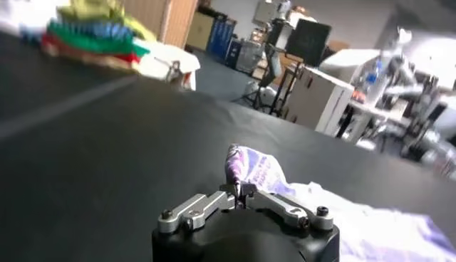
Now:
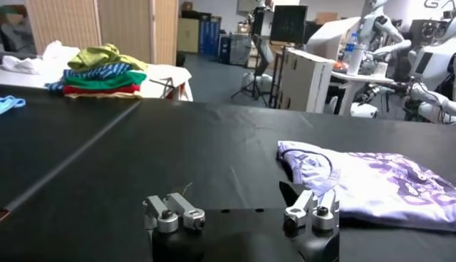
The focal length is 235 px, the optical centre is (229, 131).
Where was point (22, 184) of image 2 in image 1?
out of view
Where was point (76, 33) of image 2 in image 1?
out of view
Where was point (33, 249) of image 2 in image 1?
out of view
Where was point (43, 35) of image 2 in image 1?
out of view
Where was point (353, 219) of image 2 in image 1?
out of view
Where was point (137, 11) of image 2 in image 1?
out of view
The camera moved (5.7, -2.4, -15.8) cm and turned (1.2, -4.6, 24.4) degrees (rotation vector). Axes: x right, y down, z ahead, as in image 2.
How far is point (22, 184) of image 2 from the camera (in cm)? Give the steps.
Match in image 1: out of view, so can't triangulate
Depth ≈ 35.8 cm
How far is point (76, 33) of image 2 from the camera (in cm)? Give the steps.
Match in image 1: out of view, so can't triangulate
Depth ≈ 200.2 cm
